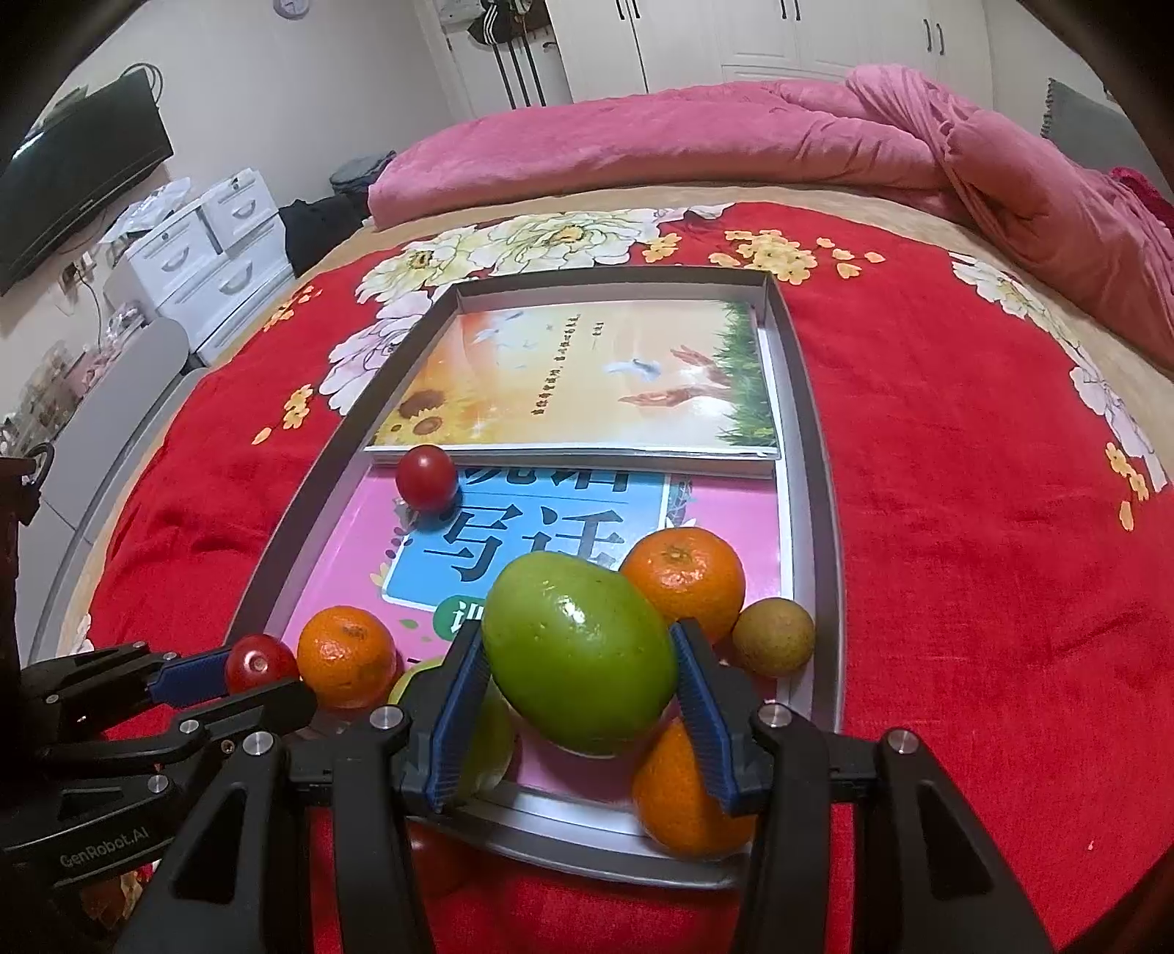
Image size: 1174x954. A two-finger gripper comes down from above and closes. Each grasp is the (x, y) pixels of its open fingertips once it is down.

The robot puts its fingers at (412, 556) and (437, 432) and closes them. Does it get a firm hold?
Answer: Yes

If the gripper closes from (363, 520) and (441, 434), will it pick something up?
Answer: No

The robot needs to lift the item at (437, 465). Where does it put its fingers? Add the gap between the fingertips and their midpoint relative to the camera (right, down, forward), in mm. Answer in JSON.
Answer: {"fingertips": [[390, 520], [474, 454]], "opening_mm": 50, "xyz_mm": [-69, -12, 199]}

